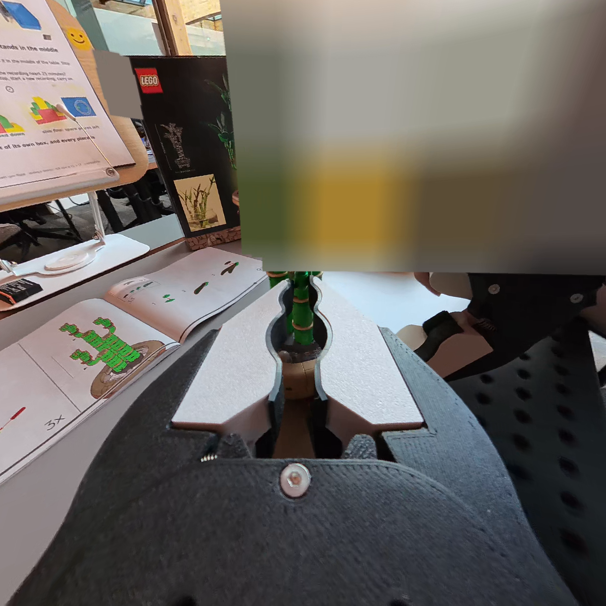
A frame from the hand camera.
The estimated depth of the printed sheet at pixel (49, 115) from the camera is 0.34m.
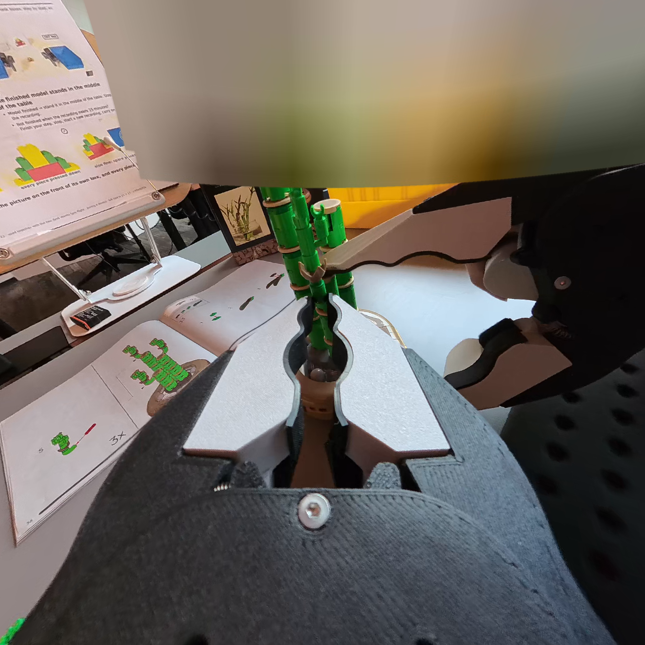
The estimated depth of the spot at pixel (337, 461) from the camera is 0.19m.
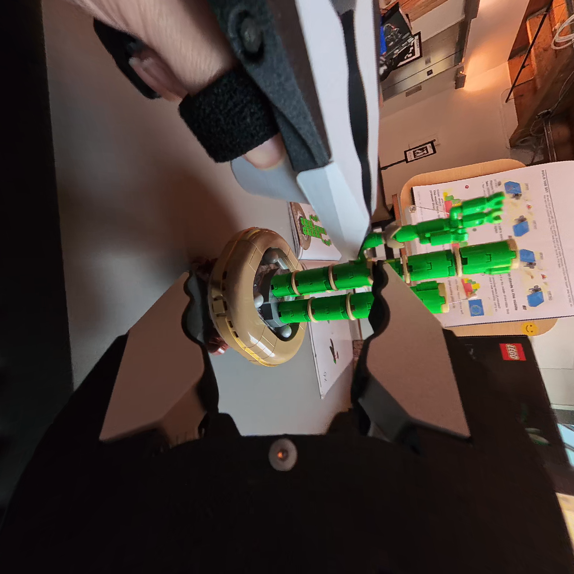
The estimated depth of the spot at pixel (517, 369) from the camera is 0.35m.
